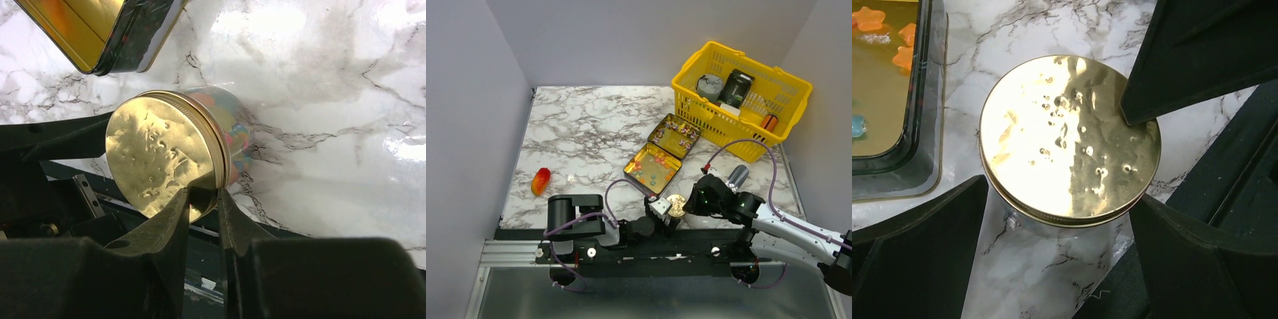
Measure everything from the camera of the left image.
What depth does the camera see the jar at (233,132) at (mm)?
165 mm from the camera.
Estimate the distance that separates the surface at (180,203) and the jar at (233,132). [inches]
That's roughly 2.6 in.
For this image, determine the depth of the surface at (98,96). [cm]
Somewhere near 25.0 cm.
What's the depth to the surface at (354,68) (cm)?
The camera is 15.4 cm from the surface at (354,68).
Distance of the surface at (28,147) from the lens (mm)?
168 mm, roughly.
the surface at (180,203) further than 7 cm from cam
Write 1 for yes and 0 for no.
1
